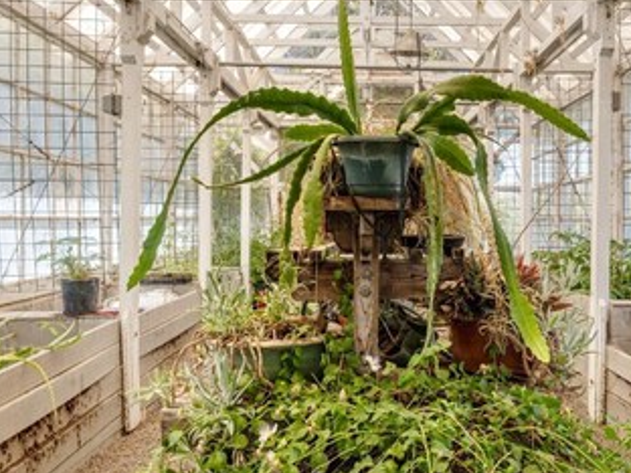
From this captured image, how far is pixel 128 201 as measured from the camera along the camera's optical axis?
10.9 feet

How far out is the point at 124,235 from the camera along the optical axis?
331cm

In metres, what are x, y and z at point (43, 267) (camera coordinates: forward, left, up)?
(5.05, 2.01, -0.23)

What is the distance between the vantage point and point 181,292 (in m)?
5.37

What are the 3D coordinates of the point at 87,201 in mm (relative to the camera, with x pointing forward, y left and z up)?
(5909, 1982, 321)

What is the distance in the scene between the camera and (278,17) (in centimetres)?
556

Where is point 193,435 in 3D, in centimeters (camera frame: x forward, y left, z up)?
(144, 26, -44)

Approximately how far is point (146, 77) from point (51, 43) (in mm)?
1650

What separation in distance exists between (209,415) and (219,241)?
6268 millimetres

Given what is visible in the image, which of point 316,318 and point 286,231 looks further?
point 316,318

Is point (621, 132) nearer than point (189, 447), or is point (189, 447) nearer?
point (189, 447)

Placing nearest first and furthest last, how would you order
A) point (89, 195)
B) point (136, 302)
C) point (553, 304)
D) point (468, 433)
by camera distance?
1. point (468, 433)
2. point (553, 304)
3. point (136, 302)
4. point (89, 195)

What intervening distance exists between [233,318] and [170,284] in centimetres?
404

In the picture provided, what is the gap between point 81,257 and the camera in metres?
4.00

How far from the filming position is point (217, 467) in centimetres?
129

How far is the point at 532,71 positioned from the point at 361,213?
119 inches

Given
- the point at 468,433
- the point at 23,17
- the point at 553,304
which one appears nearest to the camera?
the point at 468,433

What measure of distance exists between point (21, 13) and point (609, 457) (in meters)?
4.87

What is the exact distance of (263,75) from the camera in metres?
6.57

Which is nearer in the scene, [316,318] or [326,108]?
[326,108]

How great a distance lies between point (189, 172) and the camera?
703 centimetres

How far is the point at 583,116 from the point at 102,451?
20.3ft

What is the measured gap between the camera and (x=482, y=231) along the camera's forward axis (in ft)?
4.98
